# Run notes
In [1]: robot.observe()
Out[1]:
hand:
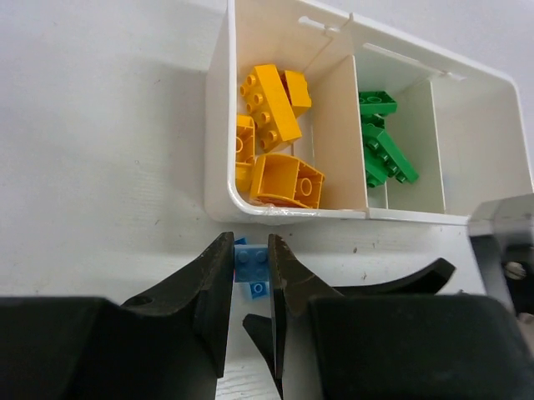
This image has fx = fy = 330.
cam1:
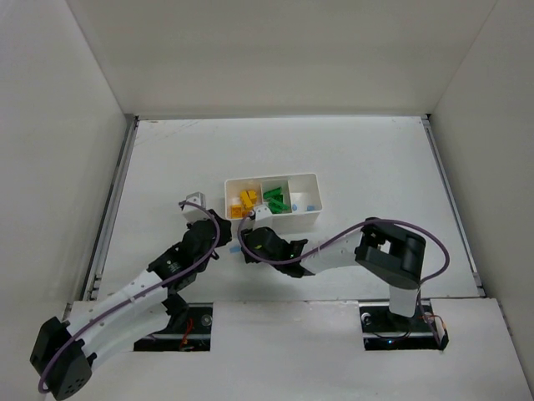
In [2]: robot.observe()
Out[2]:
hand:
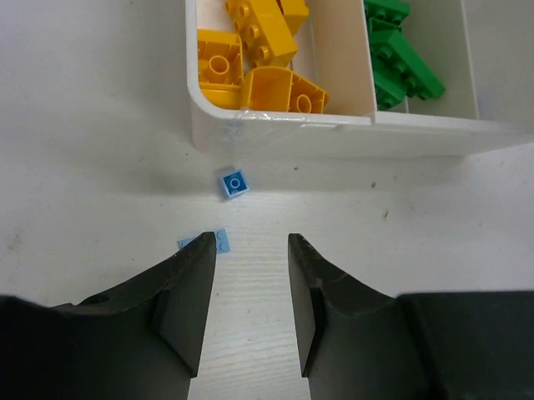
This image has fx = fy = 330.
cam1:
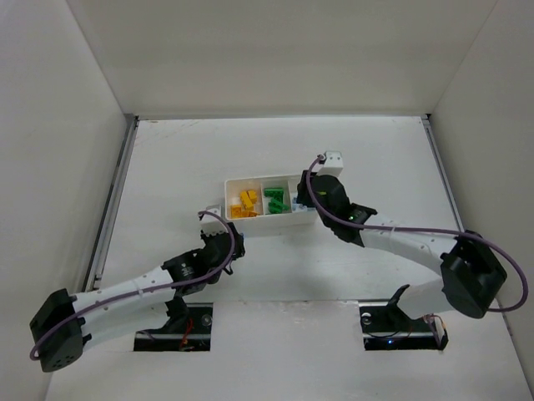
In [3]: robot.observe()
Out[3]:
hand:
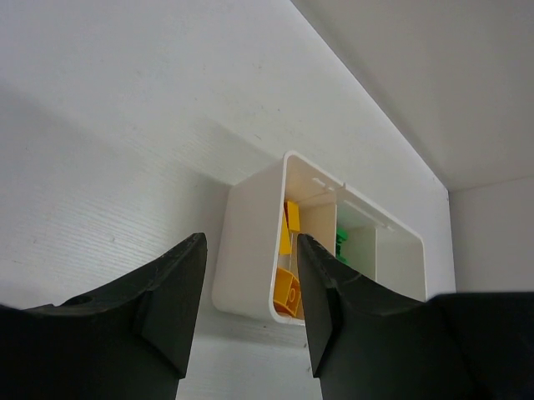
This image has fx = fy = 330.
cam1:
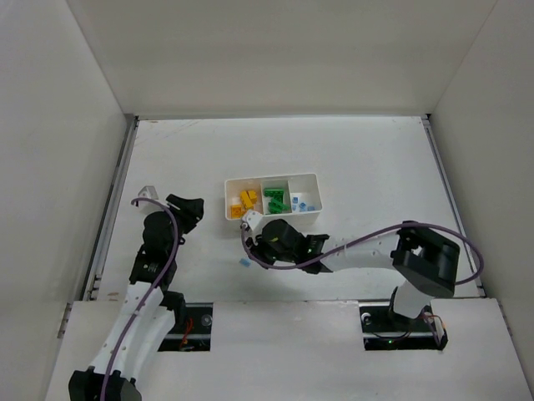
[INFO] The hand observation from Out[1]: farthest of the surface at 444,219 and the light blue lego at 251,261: the surface at 444,219
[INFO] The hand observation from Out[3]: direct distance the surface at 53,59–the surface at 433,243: 760 millimeters
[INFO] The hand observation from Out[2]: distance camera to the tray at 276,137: 170 millimeters
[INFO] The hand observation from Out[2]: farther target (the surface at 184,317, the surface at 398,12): the surface at 398,12
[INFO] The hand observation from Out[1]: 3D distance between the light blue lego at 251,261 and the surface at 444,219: 159 millimeters
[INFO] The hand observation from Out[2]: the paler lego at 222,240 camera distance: 218 millimeters
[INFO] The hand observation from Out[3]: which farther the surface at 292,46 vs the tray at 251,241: the surface at 292,46
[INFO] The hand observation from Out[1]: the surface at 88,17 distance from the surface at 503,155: 372 millimeters
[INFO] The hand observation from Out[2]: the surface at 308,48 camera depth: 254 millimeters
